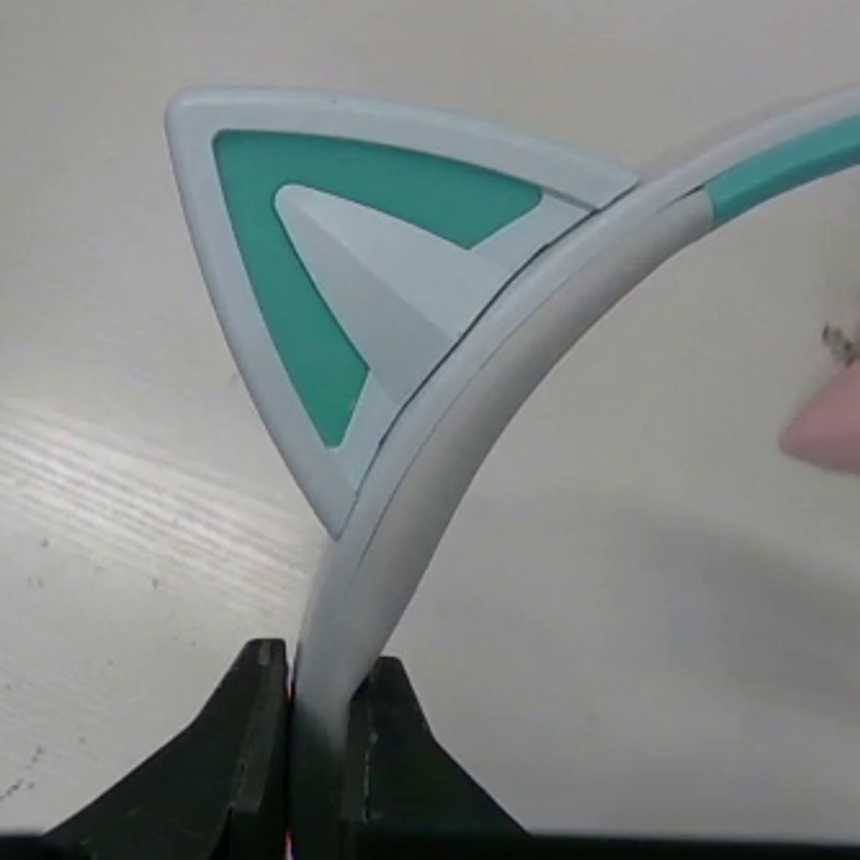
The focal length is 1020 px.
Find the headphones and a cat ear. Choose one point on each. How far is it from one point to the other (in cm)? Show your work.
Headphones: pixel (405, 263), depth: about 11.7 cm
Cat ear: pixel (359, 227), depth: about 11.7 cm
Difference across the image: about 0.7 cm
Depth difference = 11.7 - 11.7 = 0.0 cm
Total distance = sqrt(difference across the image^2 + depth difference^2) = sqrt(0.7^2 + 0.0^2) = 0.7 cm
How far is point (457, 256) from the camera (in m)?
0.116
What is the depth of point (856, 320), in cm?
46.3
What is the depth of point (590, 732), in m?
0.443
